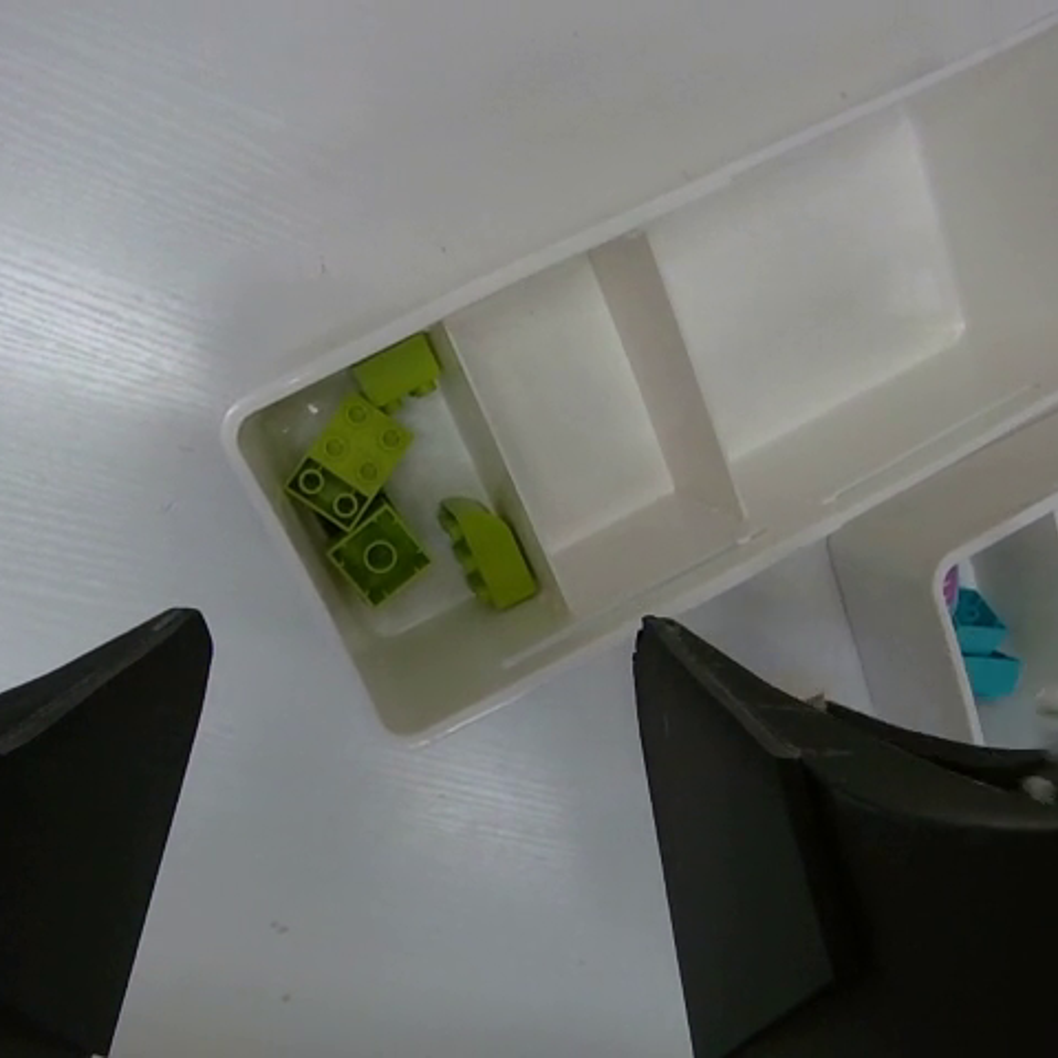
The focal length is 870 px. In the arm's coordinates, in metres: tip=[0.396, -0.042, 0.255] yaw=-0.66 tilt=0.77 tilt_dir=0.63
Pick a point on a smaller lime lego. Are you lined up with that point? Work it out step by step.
Smaller lime lego: pixel (380, 556)
Spot straight below the gripper: (301, 503)
Gap right in the image ≈ 0.033 m
Gap up in the image ≈ -0.024 m
Image right, in the arm's axes = (cos(yaw), sin(yaw)) = (cos(-0.66), sin(-0.66)) = (0.790, -0.613)
Image up, in the arm's axes = (-sin(yaw), cos(yaw)) = (0.613, 0.790)
Move = gap right × image right + gap up × image up = 0.033 × (0.790, -0.613) + (-0.024) × (0.613, 0.790) = (0.011, -0.039) m
Goal = tip + move = (0.396, -0.042) + (0.011, -0.039) = (0.407, -0.081) m
Distance to move = √(0.011² + (-0.039)²) = 0.041 m
Lined up (within 0.02 m)? 0.041 ≥ 0.02, so no
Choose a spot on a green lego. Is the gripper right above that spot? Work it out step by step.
Green lego: pixel (492, 560)
Spot straight below the gripper: (301, 503)
Gap right in the image ≈ 0.081 m
Gap up in the image ≈ -0.028 m
Image right, in the arm's axes = (cos(yaw), sin(yaw)) = (cos(-0.66), sin(-0.66)) = (0.790, -0.613)
Image up, in the arm's axes = (-sin(yaw), cos(yaw)) = (0.613, 0.790)
Move = gap right × image right + gap up × image up = 0.081 × (0.790, -0.613) + (-0.028) × (0.613, 0.790) = (0.047, -0.072) m
Goal = tip + move = (0.396, -0.042) + (0.047, -0.072) = (0.443, -0.114) m
Distance to move = √(0.047² + (-0.072)²) = 0.086 m
Lined up (within 0.02 m)? 0.086 ≥ 0.02, so no
